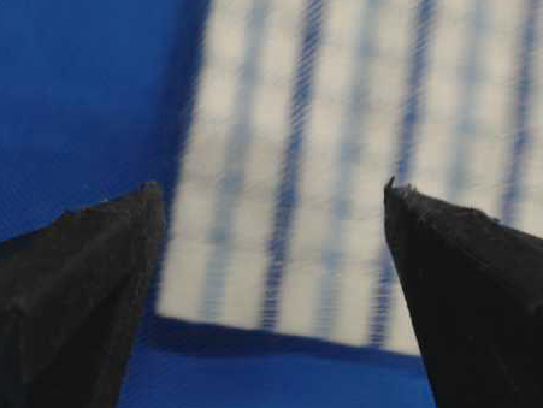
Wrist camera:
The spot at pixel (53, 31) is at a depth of 0.179 m.
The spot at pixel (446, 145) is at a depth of 0.188 m.
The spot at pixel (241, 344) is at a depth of 0.184 m.
